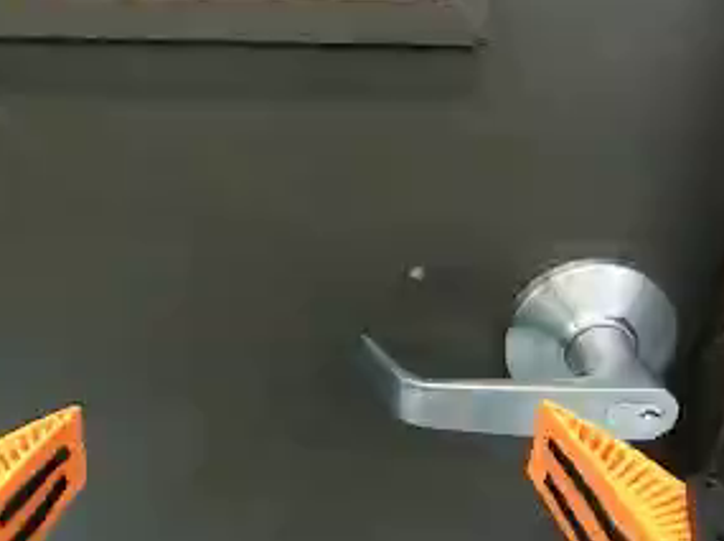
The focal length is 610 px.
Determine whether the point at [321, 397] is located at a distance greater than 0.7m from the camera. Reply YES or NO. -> NO.
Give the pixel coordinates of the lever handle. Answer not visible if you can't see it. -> [489, 400]
